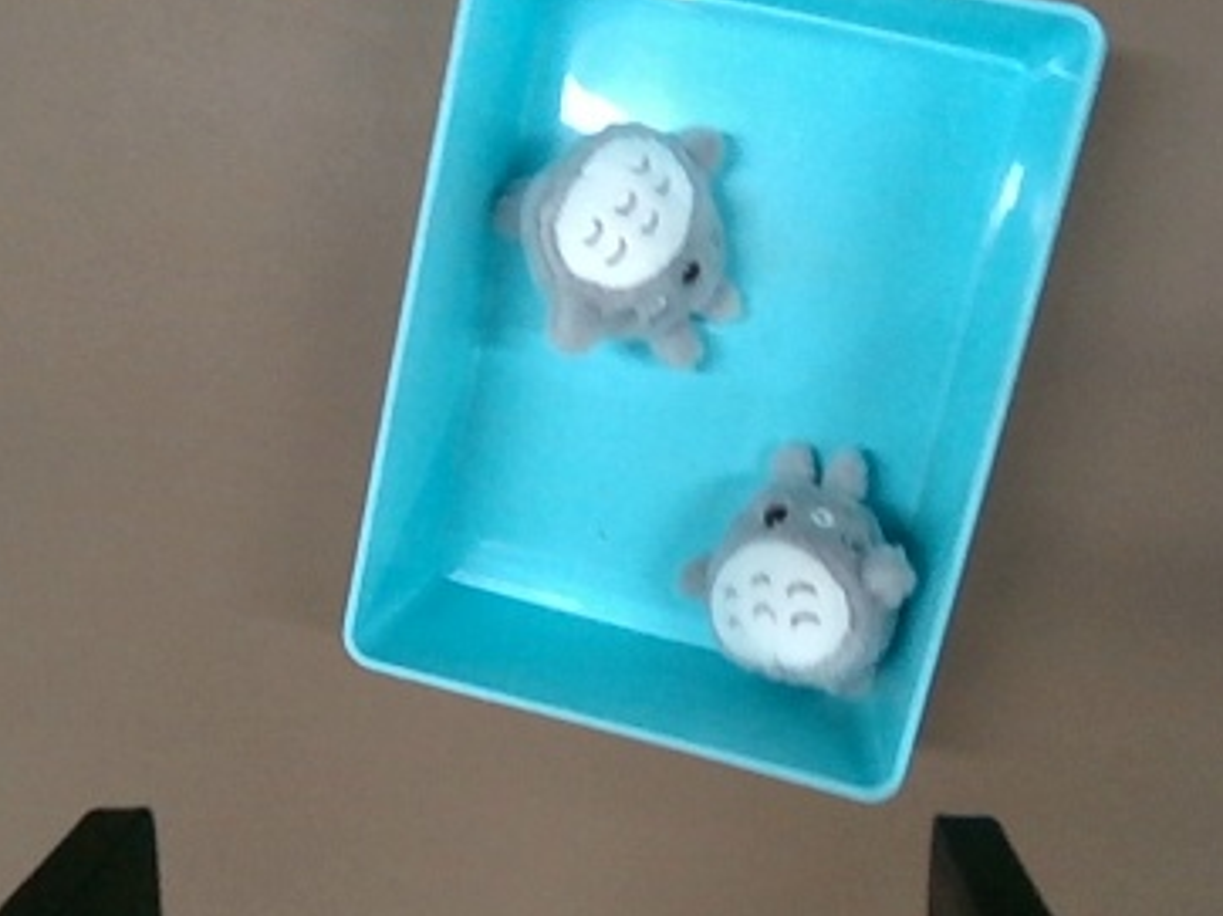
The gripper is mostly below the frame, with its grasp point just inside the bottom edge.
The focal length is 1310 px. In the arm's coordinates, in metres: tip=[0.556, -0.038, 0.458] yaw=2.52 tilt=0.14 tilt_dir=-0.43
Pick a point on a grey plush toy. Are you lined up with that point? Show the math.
Grey plush toy: at (805, 586)
Going straight down, the gripper lands at: (742, 413)
Offset right in the image ≈ 0.030 m
Offset up in the image ≈ -0.061 m
Image right, in the arm's axes = (cos(yaw), sin(yaw)) = (cos(2.52), sin(2.52)) = (-0.813, 0.582)
Image up, in the arm's axes = (-sin(yaw), cos(yaw)) = (-0.582, -0.813)
Move = offset right * image right + offset up * image up = 0.030 * (-0.813, 0.582) + (-0.061) * (-0.582, -0.813) = (0.011, 0.067) m
Target = tip + move = (0.556, -0.038) + (0.011, 0.067) = (0.567, 0.029) m
Length of the move = sqrt(0.011^2 + 0.067^2) = 0.068 m
Lined up (within 0.02 m)? 0.068 >= 0.02, so no
